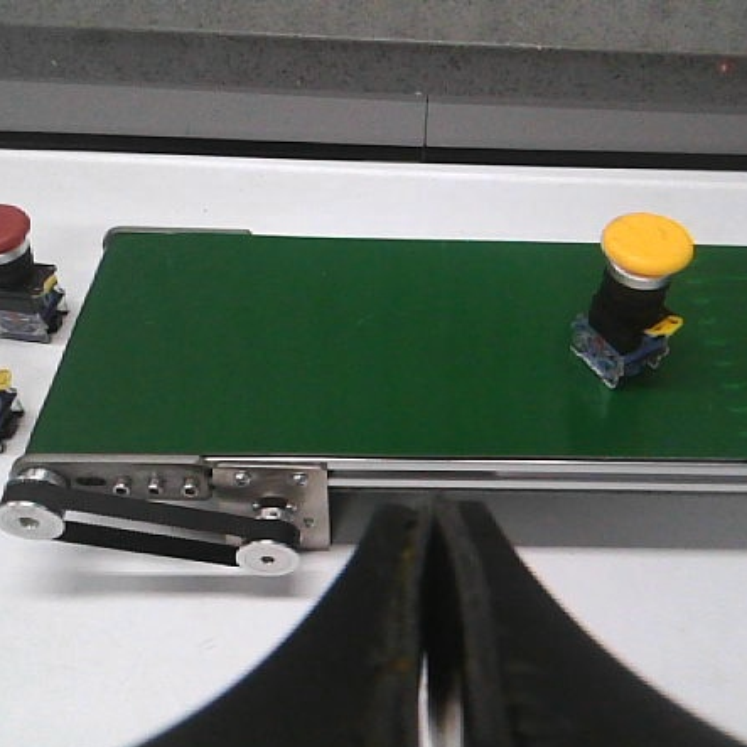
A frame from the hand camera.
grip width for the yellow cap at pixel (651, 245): 37 mm
